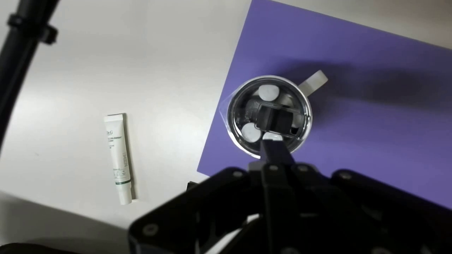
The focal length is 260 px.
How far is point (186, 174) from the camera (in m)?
0.40
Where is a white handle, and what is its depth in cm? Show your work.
Location: (317, 79)
Edges: (301, 92), (324, 74)
Apparent span = √((324 - 301)² + (92 - 74)²) = 29 px
Actual span ≈ 3.0 cm
Depth = focal length · actual span / apparent span = 260 · 3.0 / 29 = 26.9 cm
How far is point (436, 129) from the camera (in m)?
0.32
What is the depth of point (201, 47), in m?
0.37
